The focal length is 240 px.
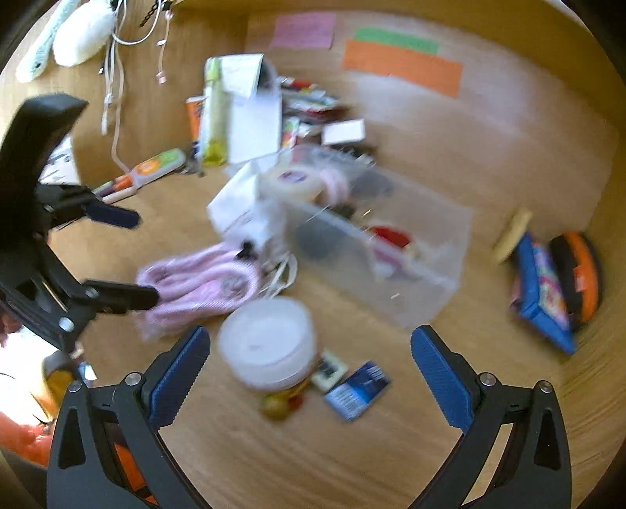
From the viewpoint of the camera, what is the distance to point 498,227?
12.77 inches

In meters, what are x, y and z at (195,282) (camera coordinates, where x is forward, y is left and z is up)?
(0.191, 0.097, -0.019)

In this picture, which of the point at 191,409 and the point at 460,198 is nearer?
the point at 191,409

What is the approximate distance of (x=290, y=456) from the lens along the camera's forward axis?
12.1cm

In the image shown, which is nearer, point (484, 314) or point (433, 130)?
point (484, 314)

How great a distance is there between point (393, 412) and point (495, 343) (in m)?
0.156

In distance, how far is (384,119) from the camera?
0.355 m

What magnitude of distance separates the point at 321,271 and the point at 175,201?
0.249 m

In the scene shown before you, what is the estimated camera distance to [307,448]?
0.418 feet

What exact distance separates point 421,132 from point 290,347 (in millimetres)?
383

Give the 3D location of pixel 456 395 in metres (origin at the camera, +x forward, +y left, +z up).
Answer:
(0.060, -0.049, -0.045)

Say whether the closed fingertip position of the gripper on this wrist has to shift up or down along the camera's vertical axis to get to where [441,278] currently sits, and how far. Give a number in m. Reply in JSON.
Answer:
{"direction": "up", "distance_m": 0.023}

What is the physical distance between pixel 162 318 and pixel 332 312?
14.7 cm

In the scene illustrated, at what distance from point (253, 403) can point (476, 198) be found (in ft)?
1.391

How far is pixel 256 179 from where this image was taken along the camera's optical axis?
7.15 inches

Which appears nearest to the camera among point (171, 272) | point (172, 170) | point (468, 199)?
point (171, 272)

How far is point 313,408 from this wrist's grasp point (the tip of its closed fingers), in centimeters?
7.2

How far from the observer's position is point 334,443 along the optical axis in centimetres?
13.2

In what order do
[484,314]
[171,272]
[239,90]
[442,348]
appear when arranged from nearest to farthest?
[442,348] < [171,272] < [484,314] < [239,90]

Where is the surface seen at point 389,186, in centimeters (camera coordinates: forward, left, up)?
(29.9, -10.8, 9.8)

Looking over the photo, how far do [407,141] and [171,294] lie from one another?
0.405 metres

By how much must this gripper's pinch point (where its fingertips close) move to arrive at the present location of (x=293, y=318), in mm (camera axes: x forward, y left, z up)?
(27, 11, -2)

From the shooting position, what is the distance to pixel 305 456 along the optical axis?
122mm

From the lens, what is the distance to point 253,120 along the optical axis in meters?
0.357

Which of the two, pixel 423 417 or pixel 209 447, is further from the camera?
pixel 423 417

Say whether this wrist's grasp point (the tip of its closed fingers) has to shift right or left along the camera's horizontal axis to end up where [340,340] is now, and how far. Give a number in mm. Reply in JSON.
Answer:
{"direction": "right", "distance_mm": 25}

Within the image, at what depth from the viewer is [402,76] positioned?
0.954ft
